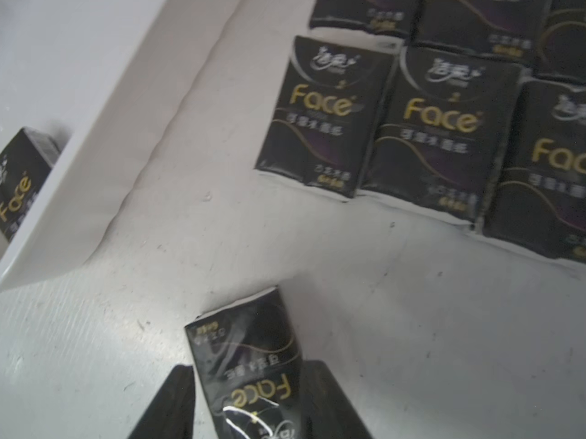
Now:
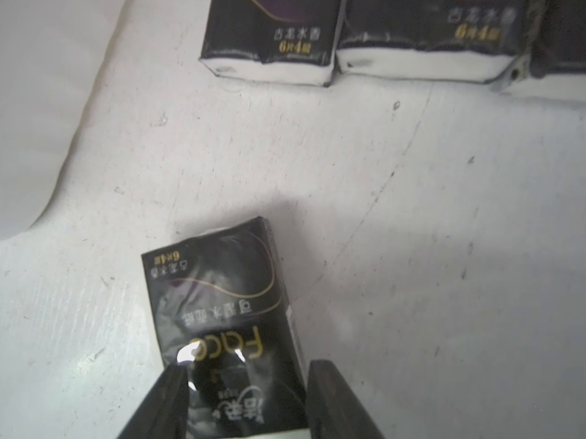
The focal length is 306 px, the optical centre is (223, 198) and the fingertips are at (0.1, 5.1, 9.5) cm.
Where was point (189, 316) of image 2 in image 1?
[230, 372]
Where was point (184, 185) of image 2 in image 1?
[222, 254]
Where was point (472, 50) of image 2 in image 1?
[449, 212]
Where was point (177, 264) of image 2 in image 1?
[217, 332]
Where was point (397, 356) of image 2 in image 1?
[378, 410]
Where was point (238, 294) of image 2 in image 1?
[267, 350]
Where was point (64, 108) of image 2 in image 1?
[124, 177]
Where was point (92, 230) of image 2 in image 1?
[133, 278]
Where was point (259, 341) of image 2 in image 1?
[287, 384]
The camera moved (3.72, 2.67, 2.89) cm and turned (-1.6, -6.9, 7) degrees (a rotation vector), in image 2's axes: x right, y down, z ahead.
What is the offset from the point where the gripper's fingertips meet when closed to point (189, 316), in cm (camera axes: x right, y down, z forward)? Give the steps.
Same point in image 1: (230, 372)
Lens distortion: small
With the camera's turn undone = (230, 372) rotated by (1.6, 6.9, -7) degrees = (287, 359)
Disparity in x = 287 - 189 = 98 px
Pixels from centre = 287 - 223 = 64 px
Depth = (focal length · move right - pixels from centre · move ahead) / disparity = (306 · 3.72 - 64 · 2.89) / 98 = (1138.32 - 184.96) / 98 = 953.36 / 98 = 9.7 cm
Right of the camera ≈ -1.1 cm
Down from the camera ≈ 3.5 cm
From the fingertips = (right, down, depth) - fingertips = (-1.1, 3.5, 9.7) - (0.1, 5.1, 9.5) = (-1.2, -1.6, 0.2) cm
Between the fingers? maybe
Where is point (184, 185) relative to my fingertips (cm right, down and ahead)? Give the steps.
Same point in image 1: (222, 254)
Lens distortion: small
With the camera's turn undone = (222, 254) rotated by (1.6, 6.9, -7) degrees = (265, 243)
Disparity in x = 265 - 184 = 81 px
Pixels from centre = 265 - 223 = 42 px
Depth = (focal length · move right - pixels from centre · move ahead) / disparity = (306 · 3.72 - 42 · 2.89) / 81 = (1138.32 - 121.38) / 81 = 1016.94 / 81 = 12.6 cm
Right of the camera = (x - centre x) · depth / focal length = (184 - 223) · 12.6 / 306 = -1.6 cm
Down from the camera = (y - centre y) · depth / focal length = (185 - 198) · 12.6 / 306 = -0.5 cm
From the fingertips = (right, down, depth) - fingertips = (-1.6, -0.5, 12.6) - (0.1, 5.1, 9.5) = (-1.7, -5.6, 3.1) cm
Between the fingers? no
